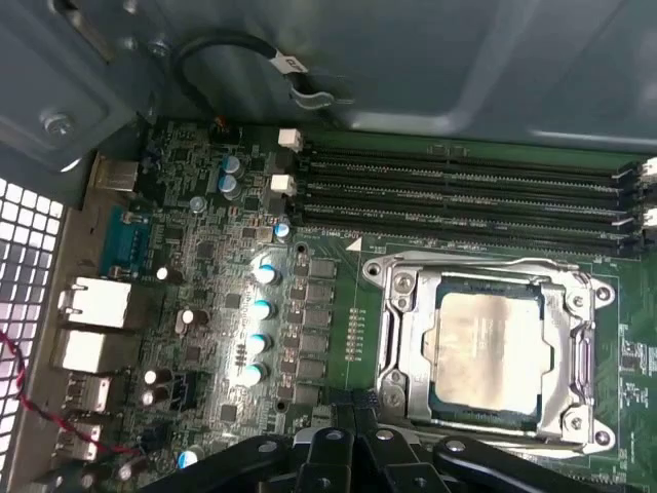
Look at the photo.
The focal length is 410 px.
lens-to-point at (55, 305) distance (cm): 15.1
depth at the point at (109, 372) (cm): 16.3
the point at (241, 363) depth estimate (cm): 17.4
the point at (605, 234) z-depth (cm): 16.9
